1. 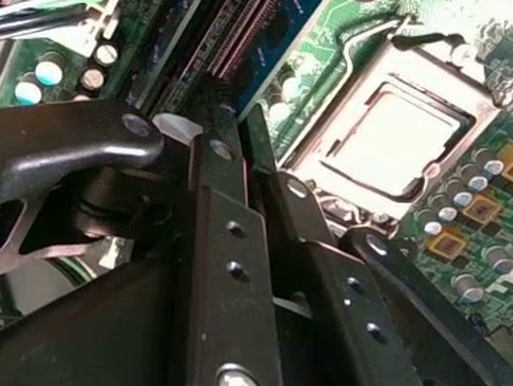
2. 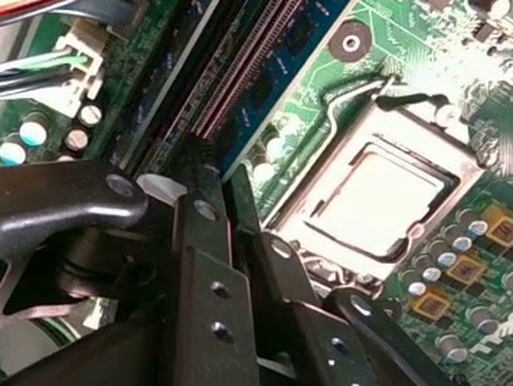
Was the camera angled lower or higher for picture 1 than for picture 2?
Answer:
lower
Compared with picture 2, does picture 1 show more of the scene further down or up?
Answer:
down
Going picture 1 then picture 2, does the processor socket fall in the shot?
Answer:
yes
